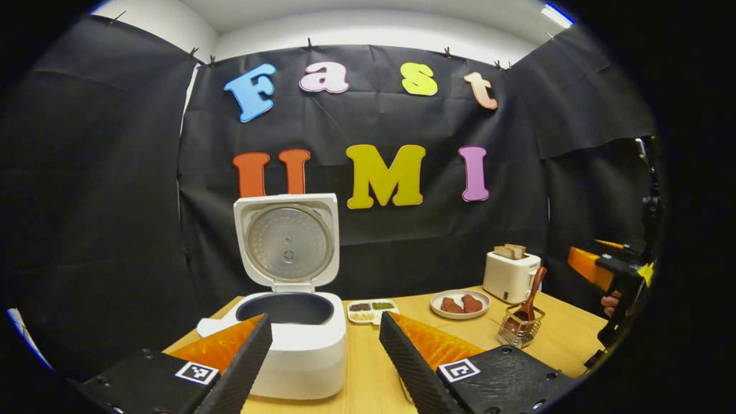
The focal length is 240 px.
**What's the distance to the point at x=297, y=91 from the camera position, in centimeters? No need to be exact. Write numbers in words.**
eighty-nine centimetres

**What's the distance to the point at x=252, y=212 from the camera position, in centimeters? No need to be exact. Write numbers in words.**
forty-six centimetres

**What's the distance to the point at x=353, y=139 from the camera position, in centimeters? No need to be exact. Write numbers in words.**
ninety-three centimetres

